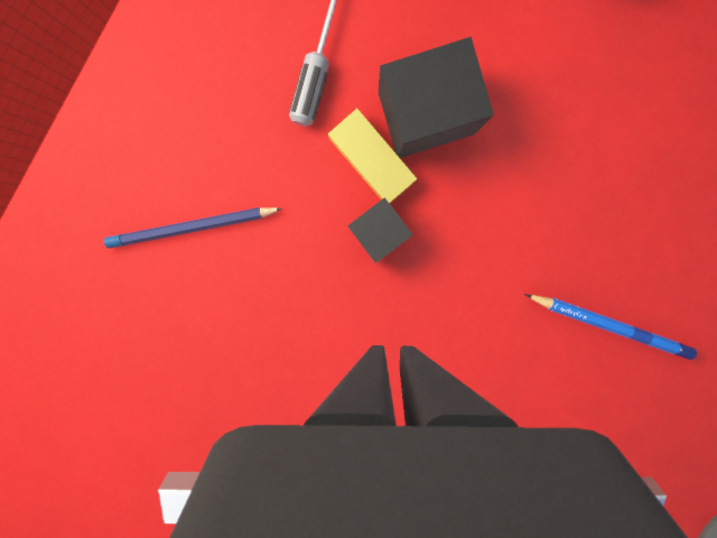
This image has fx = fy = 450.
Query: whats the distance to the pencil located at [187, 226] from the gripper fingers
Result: about 0.217 m
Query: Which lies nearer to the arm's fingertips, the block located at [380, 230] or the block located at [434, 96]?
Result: the block located at [380, 230]
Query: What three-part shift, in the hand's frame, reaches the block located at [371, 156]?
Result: 0.005 m to the left, 0.053 m up and 0.177 m forward
